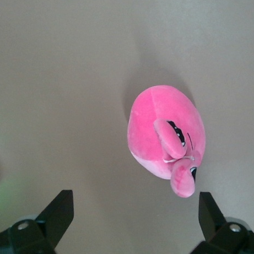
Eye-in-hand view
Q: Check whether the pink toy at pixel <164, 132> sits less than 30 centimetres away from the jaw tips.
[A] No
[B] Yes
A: [B]
